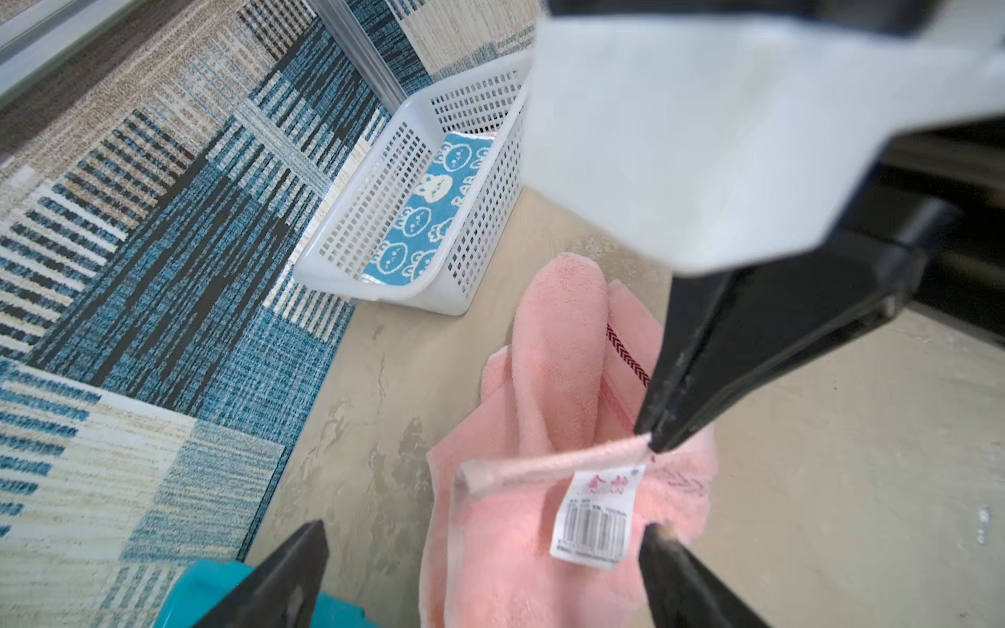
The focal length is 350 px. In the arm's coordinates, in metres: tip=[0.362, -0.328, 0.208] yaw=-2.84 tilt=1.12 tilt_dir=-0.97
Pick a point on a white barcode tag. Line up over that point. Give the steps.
White barcode tag: pixel (591, 535)
Where the gripper would land: (565, 518)
Gap right in the picture ≈ 0.009 m
Gap up in the picture ≈ -0.005 m
Picture right, in the arm's axes = (cos(yaw), sin(yaw)) = (cos(-2.84), sin(-2.84)) = (-0.955, -0.297)
Picture up, in the arm's axes = (-sin(yaw), cos(yaw)) = (0.297, -0.955)
Move = gap right * picture right + gap up * picture up = 0.009 * (-0.955, -0.297) + (-0.005) * (0.297, -0.955) = (-0.010, 0.002) m
Target = tip + move = (0.362, -0.328) + (-0.010, 0.002) = (0.352, -0.326) m
Distance to move = sqrt((-0.010)^2 + 0.002^2) = 0.010 m
Lined up before the move (within 0.02 m)? 0.010 < 0.02, so yes
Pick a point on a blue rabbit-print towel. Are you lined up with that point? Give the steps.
Blue rabbit-print towel: pixel (406, 251)
Where the gripper would land: (565, 518)
Gap right in the picture ≈ -0.222 m
Gap up in the picture ≈ 0.309 m
Picture right, in the arm's axes = (cos(yaw), sin(yaw)) = (cos(-2.84), sin(-2.84)) = (-0.955, -0.297)
Picture up, in the arm's axes = (-sin(yaw), cos(yaw)) = (0.297, -0.955)
Move = gap right * picture right + gap up * picture up = -0.222 * (-0.955, -0.297) + 0.309 * (0.297, -0.955) = (0.304, -0.229) m
Target = tip + move = (0.362, -0.328) + (0.304, -0.229) = (0.666, -0.557) m
Distance to move = sqrt(0.304^2 + (-0.229)^2) = 0.381 m
Lined up (within 0.02 m)? 0.381 >= 0.02, so no
